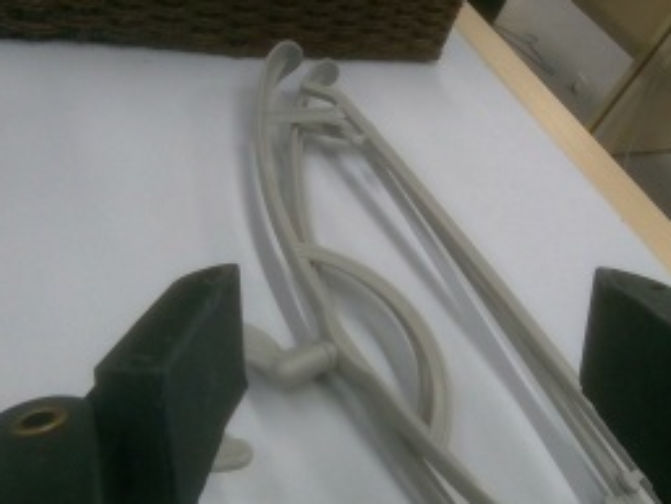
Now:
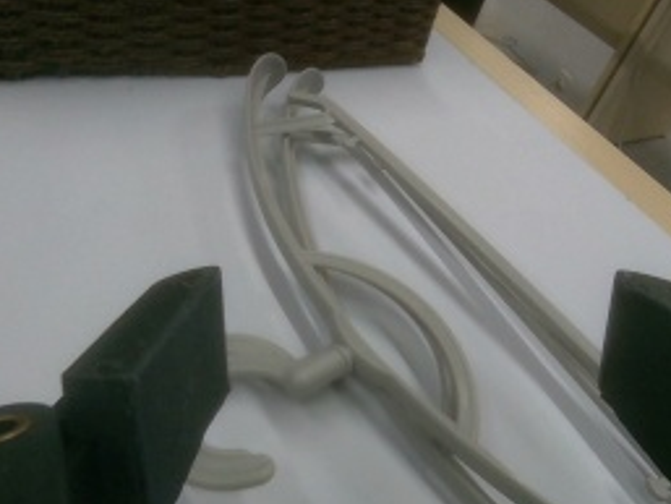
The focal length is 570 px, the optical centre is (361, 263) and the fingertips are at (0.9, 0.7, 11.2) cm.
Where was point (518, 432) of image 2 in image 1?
[487, 440]
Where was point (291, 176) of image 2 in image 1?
[296, 166]
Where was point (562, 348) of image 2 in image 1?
[539, 363]
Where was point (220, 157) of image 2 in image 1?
[228, 140]
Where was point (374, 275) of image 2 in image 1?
[367, 275]
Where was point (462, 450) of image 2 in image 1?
[431, 453]
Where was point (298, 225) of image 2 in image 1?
[298, 218]
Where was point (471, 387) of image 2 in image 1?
[447, 393]
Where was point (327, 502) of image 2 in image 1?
[300, 491]
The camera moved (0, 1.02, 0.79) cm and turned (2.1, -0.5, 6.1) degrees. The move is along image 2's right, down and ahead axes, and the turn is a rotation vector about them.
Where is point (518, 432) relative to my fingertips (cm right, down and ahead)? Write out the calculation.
Match in image 1: (487, 440)
Lens distortion: small
With the camera's turn undone = (487, 440) rotated by (-2.1, 0.5, -6.1) degrees = (513, 449)
Parallax in y = 449 − 432 = 17 px
Pixels from centre = 449 − 263 = 186 px
Depth = (focal length × move down − pixels from centre × move ahead) / parallax = (570 × 1.02 − 186 × 0.79) / 17 = (581.4 − 146.94) / 17 = 434.46 / 17 = 25.6 cm
Right of the camera = (x − centre x) × depth / focal length = (518 − 361) × 25.6 / 570 = 7.1 cm
Down from the camera = (y − centre y) × depth / focal length = (432 − 263) × 25.6 / 570 = 7.6 cm
From the fingertips = (right, down, depth) − fingertips = (7.1, 7.6, 25.6) − (0.9, 0.7, 11.2) = (6.2, 6.9, 14.4) cm
Would closing now pinch that exact spot? no
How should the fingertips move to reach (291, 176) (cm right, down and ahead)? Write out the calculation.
Match in image 1: (296, 166)
Lens distortion: small
With the camera's turn undone = (296, 166) rotated by (-2.1, 0.5, -6.1) degrees = (293, 195)
Parallax in y = 195 − 176 = 19 px
Pixels from centre = 195 − 263 = -68 px
Depth = (focal length × move down − pixels from centre × move ahead) / parallax = (570 × 1.02 − (-68) × 0.79) / 19 = (581.4 − (-53.72)) / 19 = 635.12 / 19 = 33.4 cm
Right of the camera = (x − centre x) × depth / focal length = (291 − 361) × 33.4 / 570 = -4.1 cm
Down from the camera = (y − centre y) × depth / focal length = (176 − 263) × 33.4 / 570 = -5.1 cm
From the fingertips = (right, down, depth) − fingertips = (-4.1, -5.1, 33.4) − (0.9, 0.7, 11.2) = (-5.0, -5.8, 22.2) cm
Would closing now pinch that exact spot? no
